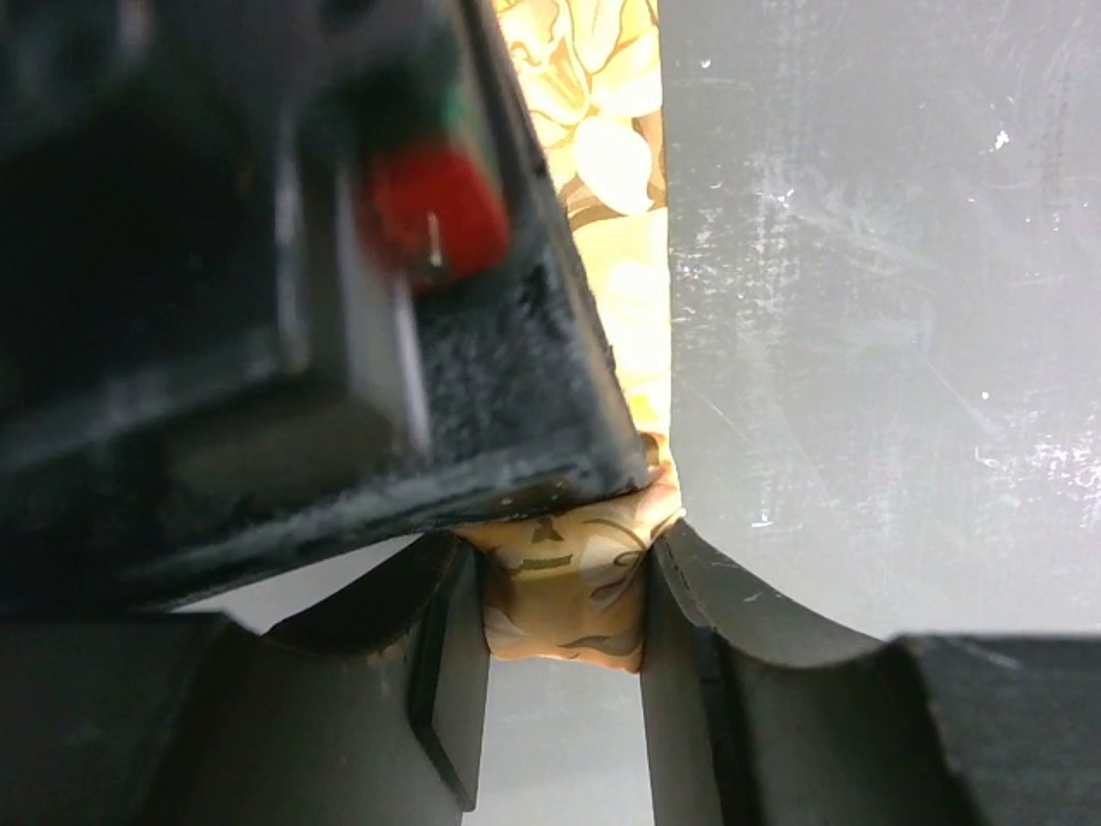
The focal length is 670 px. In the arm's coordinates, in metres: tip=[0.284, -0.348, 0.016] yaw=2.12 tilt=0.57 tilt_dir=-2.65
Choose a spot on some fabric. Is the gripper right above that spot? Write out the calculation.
Fabric: pixel (563, 589)
Spot straight below the gripper: (563, 500)
Error right in the image ≈ -0.002 m
Error up in the image ≈ -0.003 m
Image right, in the arm's axes = (cos(yaw), sin(yaw)) = (cos(2.12), sin(2.12)) = (-0.522, 0.853)
Image up, in the arm's axes = (-sin(yaw), cos(yaw)) = (-0.853, -0.522)
Move = error right × image right + error up × image up = -0.002 × (-0.522, 0.853) + (-0.003) × (-0.853, -0.522) = (0.004, 0.000) m
New position = tip + move = (0.284, -0.348) + (0.004, 0.000) = (0.288, -0.348) m
Distance to move = √(0.004² + 0.000²) = 0.004 m
Lined up (within 0.02 m)? 0.004 < 0.02, so yes
